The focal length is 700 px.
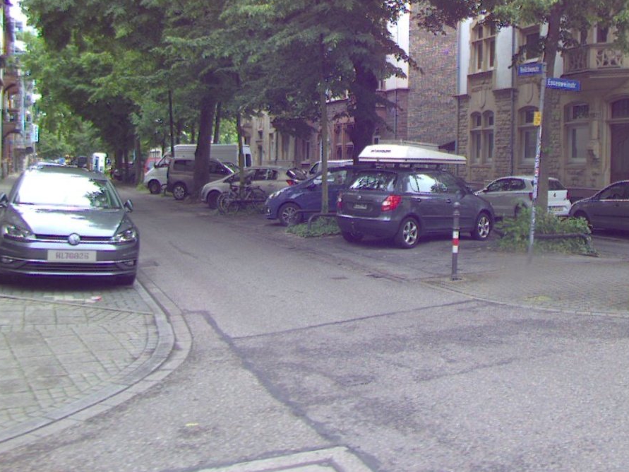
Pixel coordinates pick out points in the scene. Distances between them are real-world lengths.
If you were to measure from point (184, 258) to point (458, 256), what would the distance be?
4.37 meters

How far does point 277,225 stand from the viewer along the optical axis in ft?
52.6

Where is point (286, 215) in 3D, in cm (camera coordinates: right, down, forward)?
(-69, -50, 1731)

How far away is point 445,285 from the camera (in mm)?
8555

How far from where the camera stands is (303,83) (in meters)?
16.0

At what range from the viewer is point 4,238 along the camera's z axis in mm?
8433

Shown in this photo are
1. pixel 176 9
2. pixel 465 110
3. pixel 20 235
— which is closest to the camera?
pixel 20 235

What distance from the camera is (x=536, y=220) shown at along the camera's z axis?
1251 centimetres

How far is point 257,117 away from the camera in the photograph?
59104 millimetres

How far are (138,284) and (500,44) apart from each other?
22.2 m

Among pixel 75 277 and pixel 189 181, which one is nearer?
pixel 75 277

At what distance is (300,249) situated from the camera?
12.1 meters

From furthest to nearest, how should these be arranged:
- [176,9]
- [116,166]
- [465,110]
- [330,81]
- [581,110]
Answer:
[116,166]
[465,110]
[176,9]
[581,110]
[330,81]

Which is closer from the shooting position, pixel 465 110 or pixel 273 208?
pixel 273 208

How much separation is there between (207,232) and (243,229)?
82cm

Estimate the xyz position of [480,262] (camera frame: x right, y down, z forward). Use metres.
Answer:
(2.49, 0.37, 10.40)

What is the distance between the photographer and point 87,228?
8708 millimetres

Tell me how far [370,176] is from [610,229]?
7326 millimetres

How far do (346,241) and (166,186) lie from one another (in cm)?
2138

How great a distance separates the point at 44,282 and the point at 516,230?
310 inches

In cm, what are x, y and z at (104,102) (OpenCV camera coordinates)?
(-1474, -903, 4876)

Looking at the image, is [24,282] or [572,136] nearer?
[24,282]

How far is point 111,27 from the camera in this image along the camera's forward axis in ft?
82.1
